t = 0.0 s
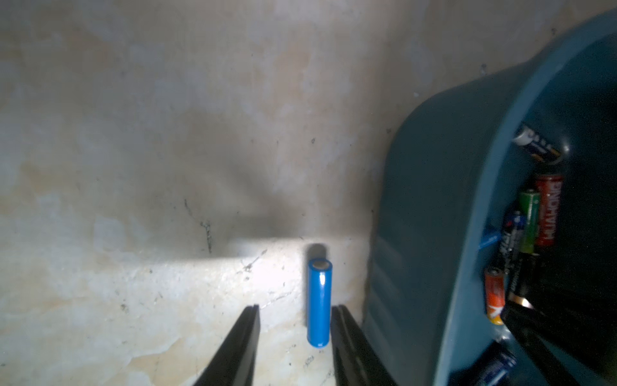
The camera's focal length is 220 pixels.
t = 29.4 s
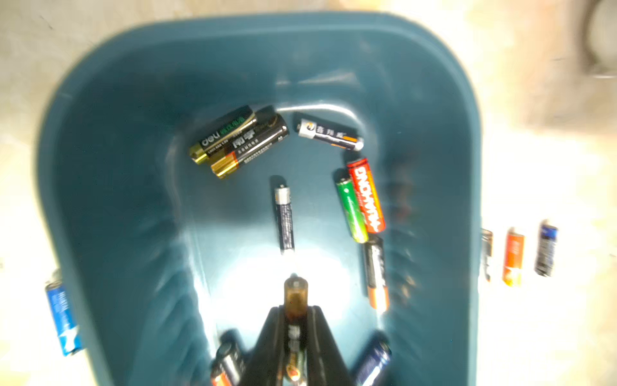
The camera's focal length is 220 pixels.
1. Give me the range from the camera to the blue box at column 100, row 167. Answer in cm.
approx. 8 cm
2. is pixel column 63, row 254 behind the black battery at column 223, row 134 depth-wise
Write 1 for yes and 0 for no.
0
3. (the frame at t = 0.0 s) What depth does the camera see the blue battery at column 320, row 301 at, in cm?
approx. 12 cm
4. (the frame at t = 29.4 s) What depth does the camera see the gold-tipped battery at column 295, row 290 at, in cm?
approx. 8 cm
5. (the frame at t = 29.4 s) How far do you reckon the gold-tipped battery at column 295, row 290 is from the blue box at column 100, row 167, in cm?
approx. 9 cm
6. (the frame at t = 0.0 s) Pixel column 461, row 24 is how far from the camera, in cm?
approx. 12 cm
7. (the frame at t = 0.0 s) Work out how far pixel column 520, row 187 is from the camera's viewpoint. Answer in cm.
approx. 15 cm
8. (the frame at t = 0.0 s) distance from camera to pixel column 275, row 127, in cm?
approx. 11 cm
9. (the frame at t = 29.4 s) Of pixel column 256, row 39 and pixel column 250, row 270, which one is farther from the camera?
pixel column 250, row 270
